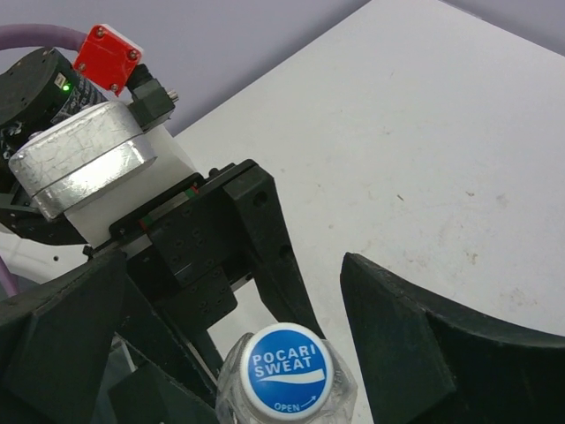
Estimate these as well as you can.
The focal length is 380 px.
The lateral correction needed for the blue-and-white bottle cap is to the right.
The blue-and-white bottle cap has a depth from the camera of 12 centimetres.
